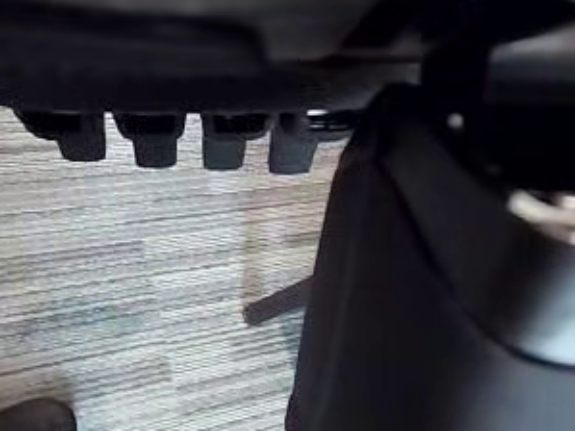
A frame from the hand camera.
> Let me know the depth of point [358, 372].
Approximately 0.056 metres.
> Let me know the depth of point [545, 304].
Approximately 0.042 metres.
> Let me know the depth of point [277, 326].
Approximately 0.633 metres.
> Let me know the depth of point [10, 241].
Approximately 0.522 metres.
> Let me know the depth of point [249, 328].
Approximately 0.617 metres.
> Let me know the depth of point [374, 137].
Approximately 0.056 metres.
